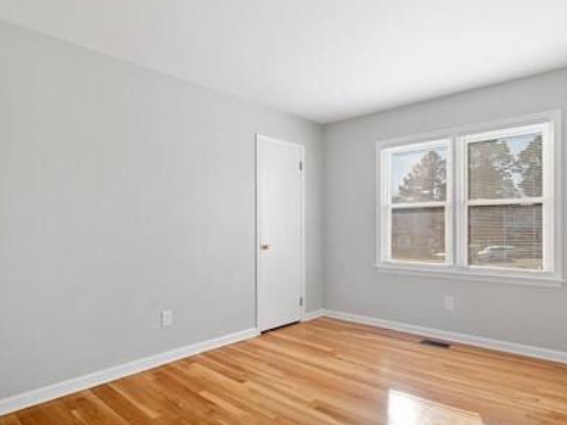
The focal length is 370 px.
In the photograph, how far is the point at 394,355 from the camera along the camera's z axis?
3.18 m

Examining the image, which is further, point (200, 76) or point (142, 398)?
point (200, 76)

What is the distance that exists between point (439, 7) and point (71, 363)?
11.3 feet

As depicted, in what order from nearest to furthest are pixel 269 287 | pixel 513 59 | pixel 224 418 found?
pixel 224 418 → pixel 513 59 → pixel 269 287

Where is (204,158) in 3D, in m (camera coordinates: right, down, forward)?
(-0.72, -0.51, 3.64)

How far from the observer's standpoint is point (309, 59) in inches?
117

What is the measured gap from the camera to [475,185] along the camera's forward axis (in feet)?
11.2

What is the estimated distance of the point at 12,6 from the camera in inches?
97.8

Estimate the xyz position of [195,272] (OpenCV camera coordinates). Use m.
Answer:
(-0.78, 0.56, 3.54)

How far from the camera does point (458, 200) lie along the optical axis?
3497 mm

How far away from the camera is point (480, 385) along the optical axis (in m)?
2.50

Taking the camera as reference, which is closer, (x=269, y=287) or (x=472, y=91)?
(x=472, y=91)

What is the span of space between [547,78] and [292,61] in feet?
7.23

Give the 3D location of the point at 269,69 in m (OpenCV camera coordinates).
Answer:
(-0.10, -1.21, 3.21)

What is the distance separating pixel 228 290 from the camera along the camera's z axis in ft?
12.4

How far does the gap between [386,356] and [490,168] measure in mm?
2018

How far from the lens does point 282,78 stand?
3376 millimetres

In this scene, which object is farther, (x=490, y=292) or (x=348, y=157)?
(x=348, y=157)

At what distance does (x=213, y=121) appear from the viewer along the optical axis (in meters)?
3.72

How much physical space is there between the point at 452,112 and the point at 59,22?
331cm

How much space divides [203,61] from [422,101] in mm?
2252

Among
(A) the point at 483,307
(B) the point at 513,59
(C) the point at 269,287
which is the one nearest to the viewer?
(B) the point at 513,59

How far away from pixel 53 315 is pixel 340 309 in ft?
9.74
